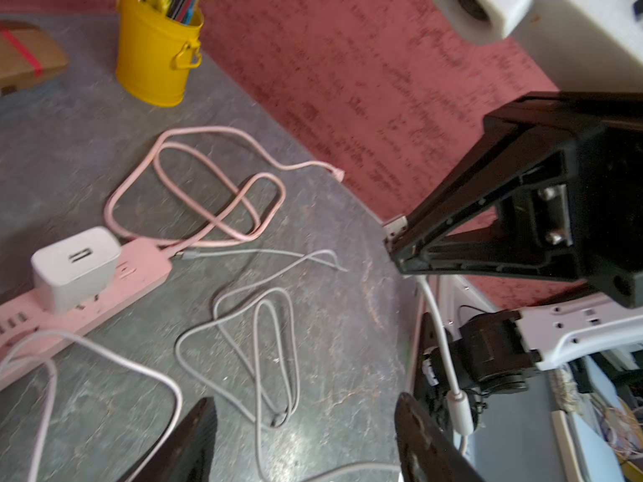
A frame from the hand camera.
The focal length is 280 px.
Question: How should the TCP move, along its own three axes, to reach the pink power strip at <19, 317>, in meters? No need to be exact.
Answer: Left: 0.21 m, down: 0.05 m, forward: 0.10 m.

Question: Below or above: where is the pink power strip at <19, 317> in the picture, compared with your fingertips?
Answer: Above.

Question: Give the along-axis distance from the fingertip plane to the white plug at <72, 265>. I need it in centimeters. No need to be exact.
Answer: Around 10 cm.

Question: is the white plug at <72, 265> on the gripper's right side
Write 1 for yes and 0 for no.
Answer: 0

